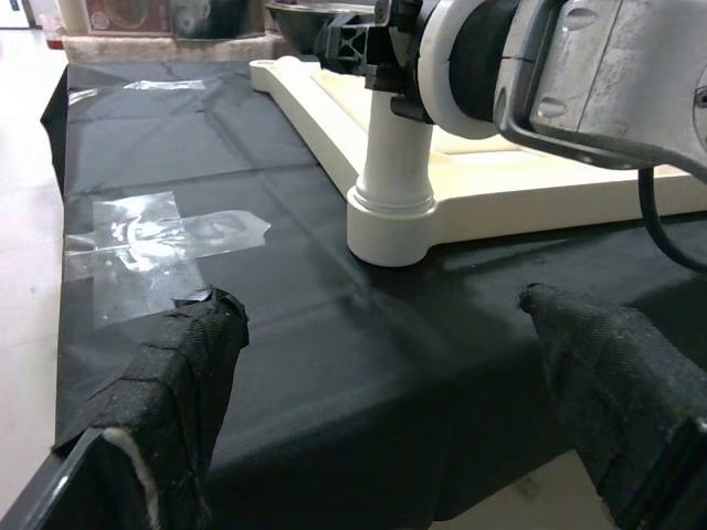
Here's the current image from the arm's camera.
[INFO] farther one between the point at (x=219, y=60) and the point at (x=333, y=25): the point at (x=219, y=60)
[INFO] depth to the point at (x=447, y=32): 0.167 m
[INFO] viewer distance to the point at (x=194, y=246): 0.289 m
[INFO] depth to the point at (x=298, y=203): 0.351 m
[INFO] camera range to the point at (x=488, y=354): 0.218 m
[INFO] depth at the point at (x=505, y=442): 0.233 m
